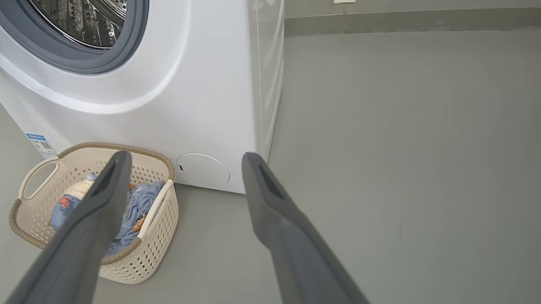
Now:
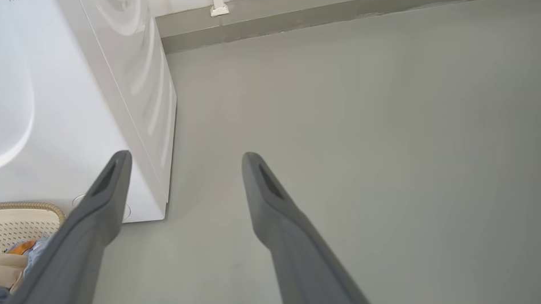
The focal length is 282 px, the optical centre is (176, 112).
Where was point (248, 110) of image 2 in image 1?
[364, 109]
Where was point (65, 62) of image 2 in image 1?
[229, 19]
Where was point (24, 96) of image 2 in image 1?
[173, 48]
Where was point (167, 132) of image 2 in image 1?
[274, 113]
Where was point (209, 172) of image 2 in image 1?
[313, 163]
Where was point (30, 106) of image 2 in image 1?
[176, 58]
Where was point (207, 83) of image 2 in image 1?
[318, 73]
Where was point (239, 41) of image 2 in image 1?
[359, 35]
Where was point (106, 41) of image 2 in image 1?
[261, 6]
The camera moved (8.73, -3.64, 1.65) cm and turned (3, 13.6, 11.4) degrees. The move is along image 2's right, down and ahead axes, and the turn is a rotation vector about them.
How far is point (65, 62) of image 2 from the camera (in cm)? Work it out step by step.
Same point in image 1: (229, 19)
Lens distortion: small
With the camera's turn undone = (229, 19) rotated by (-3, -13.6, -11.4) degrees = (144, 34)
Parallax in x = 144 - 65 = 79 px
Pixels from centre = 144 - 176 = -32 px
Depth = (focal length * move right - pixels from centre * move ahead) / parallax = (282 * 8.73 - (-32) * 1.65) / 79 = (2461.86 - (-52.8)) / 79 = 2514.66 / 79 = 31.8 cm
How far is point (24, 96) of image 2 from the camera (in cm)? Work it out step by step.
Same point in image 1: (173, 48)
Lens distortion: small
With the camera's turn undone = (173, 48) rotated by (-3, -13.6, -11.4) degrees = (94, 70)
Parallax in x = 94 - 24 = 70 px
Pixels from centre = 94 - 176 = -82 px
Depth = (focal length * move right - pixels from centre * move ahead) / parallax = (282 * 8.73 - (-82) * 1.65) / 70 = (2461.86 - (-135.3)) / 70 = 2597.16 / 70 = 37.1 cm
